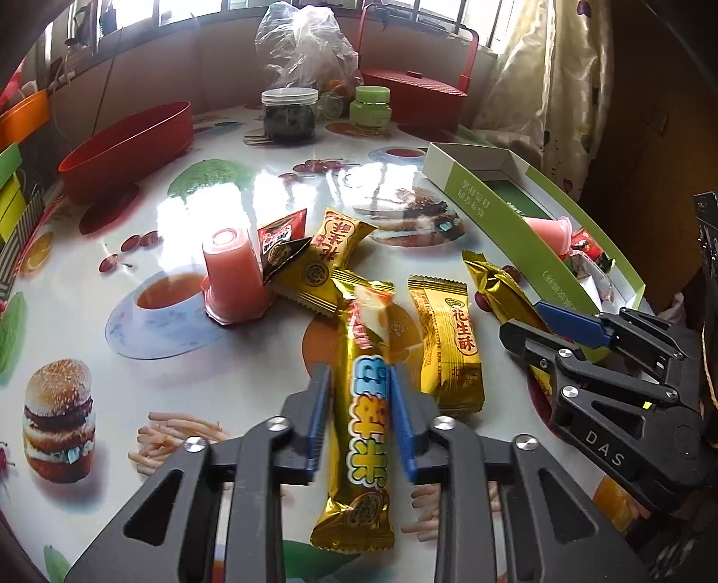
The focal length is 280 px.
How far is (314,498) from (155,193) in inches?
11.18

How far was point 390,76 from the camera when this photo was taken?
0.348 metres

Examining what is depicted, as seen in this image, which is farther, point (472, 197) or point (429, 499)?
point (472, 197)

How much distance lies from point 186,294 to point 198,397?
6.5cm

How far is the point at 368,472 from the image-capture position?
88mm

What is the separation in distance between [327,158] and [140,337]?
238 mm

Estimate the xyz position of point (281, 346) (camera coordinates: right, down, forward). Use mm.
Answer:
(-38, 23, 136)

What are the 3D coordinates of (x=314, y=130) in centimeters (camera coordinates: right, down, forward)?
(-5.6, -22.8, 31.5)

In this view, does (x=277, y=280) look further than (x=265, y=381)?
Yes

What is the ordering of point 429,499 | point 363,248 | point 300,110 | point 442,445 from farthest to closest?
1. point 300,110
2. point 363,248
3. point 429,499
4. point 442,445

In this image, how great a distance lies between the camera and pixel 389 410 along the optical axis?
106mm

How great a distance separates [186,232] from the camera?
175mm

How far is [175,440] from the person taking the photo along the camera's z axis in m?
0.098

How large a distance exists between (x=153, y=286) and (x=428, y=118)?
1.473 ft

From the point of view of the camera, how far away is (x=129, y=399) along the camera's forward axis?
10.3cm

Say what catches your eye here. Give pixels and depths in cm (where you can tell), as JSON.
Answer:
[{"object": "dark-filled jar", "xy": [290, 117], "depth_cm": 26.7}, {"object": "green jar", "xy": [371, 106], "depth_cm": 30.4}, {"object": "red handled basket", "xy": [413, 85], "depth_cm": 32.8}, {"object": "long gold snack bar", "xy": [364, 413], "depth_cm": 10.0}, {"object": "printed tablecloth", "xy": [112, 251]}, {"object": "plastic bag", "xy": [310, 45]}]

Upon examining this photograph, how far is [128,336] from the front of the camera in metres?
0.122

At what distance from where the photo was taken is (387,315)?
0.132 metres
